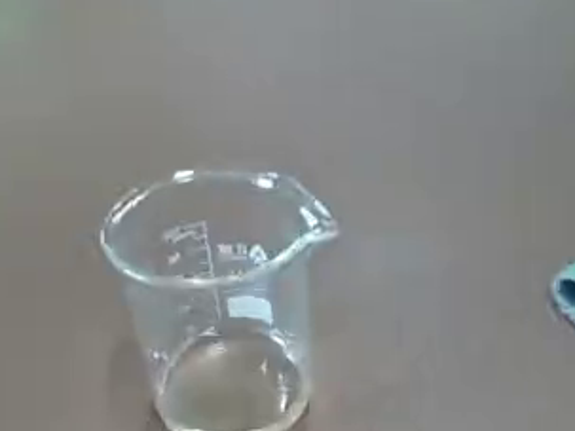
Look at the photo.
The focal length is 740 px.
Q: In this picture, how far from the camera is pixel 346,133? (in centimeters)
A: 39.1
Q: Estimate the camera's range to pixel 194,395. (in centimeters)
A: 23.4
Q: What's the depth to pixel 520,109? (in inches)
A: 15.9
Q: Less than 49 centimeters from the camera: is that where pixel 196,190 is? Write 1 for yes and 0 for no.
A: 1
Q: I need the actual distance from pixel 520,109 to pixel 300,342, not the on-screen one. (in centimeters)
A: 22.1
